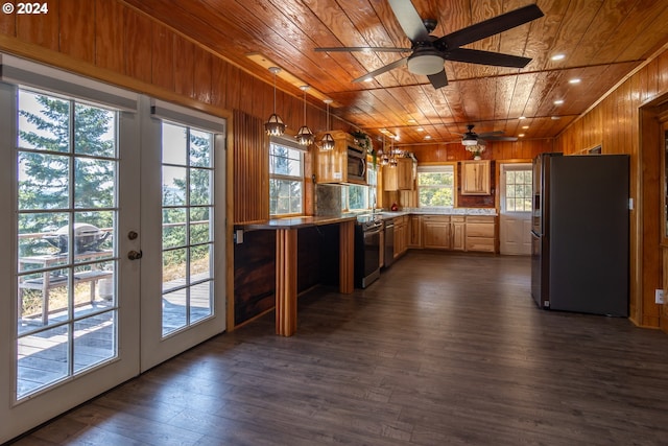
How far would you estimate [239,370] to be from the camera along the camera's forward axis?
2.62 metres

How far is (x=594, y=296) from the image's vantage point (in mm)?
3879

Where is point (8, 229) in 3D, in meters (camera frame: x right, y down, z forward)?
(-1.57, 0.03, 1.81)

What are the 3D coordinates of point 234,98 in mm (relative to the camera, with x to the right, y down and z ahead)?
(-899, -1120, 3377)

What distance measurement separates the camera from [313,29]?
273 centimetres

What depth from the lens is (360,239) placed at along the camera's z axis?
4.95 m

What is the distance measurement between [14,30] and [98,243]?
1151 millimetres

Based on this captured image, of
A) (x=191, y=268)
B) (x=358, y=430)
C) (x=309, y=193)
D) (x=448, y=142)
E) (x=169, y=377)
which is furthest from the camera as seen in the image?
(x=448, y=142)

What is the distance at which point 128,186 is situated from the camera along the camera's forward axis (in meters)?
2.41

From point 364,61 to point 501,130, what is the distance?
427 cm

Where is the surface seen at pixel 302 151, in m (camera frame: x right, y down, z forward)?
(-0.40, -0.90, 4.75)

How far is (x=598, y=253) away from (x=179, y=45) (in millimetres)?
4321

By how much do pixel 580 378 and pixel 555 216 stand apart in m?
1.97

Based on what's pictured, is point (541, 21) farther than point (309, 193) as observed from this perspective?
No

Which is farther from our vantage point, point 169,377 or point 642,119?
point 642,119

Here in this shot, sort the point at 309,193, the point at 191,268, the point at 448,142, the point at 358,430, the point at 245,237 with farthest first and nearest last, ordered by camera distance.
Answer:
1. the point at 448,142
2. the point at 309,193
3. the point at 245,237
4. the point at 191,268
5. the point at 358,430

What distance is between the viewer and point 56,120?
2.02 m

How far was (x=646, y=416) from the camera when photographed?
6.72 feet

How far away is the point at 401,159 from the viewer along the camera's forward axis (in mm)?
7977

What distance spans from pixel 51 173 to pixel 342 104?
3.50 meters

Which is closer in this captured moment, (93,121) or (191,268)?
(93,121)

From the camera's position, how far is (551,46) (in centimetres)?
301

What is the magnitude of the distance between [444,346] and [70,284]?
2.65m
